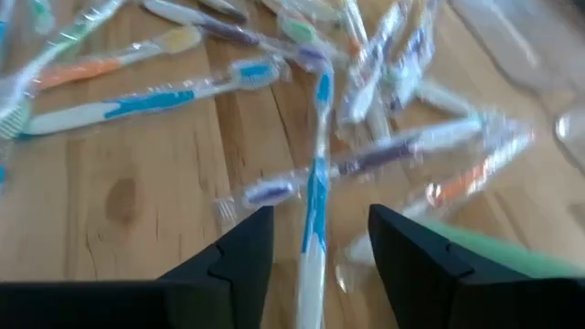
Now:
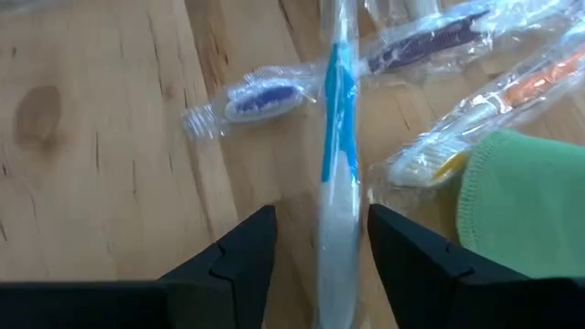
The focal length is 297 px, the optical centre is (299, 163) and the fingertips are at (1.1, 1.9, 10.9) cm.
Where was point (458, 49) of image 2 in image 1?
[400, 161]
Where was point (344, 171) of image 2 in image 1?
[315, 247]
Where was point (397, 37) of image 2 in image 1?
[359, 152]
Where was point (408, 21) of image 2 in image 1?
[368, 142]
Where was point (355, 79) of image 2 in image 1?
[327, 182]
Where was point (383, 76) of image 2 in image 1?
[348, 179]
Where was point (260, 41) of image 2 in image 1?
[267, 152]
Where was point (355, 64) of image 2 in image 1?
[327, 172]
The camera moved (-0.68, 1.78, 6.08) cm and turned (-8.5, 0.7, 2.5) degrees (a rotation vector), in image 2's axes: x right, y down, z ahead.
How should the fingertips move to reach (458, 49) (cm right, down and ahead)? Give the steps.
Match in image 1: (400, 161)
Lens distortion: small
With the camera's turn undone = (400, 161) rotated by (8.5, -0.7, -2.5) degrees = (396, 112)
Parallax in y = 112 - 49 = 63 px
Pixels from centre = 112 - 163 = -51 px
Depth = (focal length · move down - pixels from centre · move ahead) / parallax = (297 · 1.78 - (-51) · 6.08) / 63 = (528.66 - (-310.08)) / 63 = 838.74 / 63 = 13.3 cm
Right of the camera = (x - centre x) · depth / focal length = (458 - 299) · 13.3 / 297 = 7.1 cm
Down from the camera = (y - centre y) · depth / focal length = (49 - 163) · 13.3 / 297 = -5.1 cm
From the fingertips = (right, down, depth) - fingertips = (7.1, -5.1, 13.3) - (1.1, 1.9, 10.9) = (6.0, -7.0, 2.4) cm
Between the fingers? no
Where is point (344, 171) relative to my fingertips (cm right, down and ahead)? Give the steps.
Match in image 1: (315, 247)
Lens distortion: small
With the camera's turn undone = (315, 247) rotated by (8.5, -0.7, -2.5) degrees = (314, 200)
Parallax in x = 314 - 344 = -30 px
Pixels from centre = 314 - 299 = 15 px
Depth = (focal length · move right - pixels from centre · move ahead) / parallax = (297 · (-0.68) - 15 · 6.08) / (-30) = (-201.96 - 91.2) / (-30) = -293.16 / (-30) = 9.8 cm
Right of the camera = (x - centre x) · depth / focal length = (344 - 299) · 9.8 / 297 = 1.5 cm
Down from the camera = (y - centre y) · depth / focal length = (171 - 163) · 9.8 / 297 = 0.3 cm
From the fingertips = (right, down, depth) - fingertips = (1.5, 0.3, 9.8) - (1.1, 1.9, 10.9) = (0.4, -1.6, -1.1) cm
Between the fingers? no
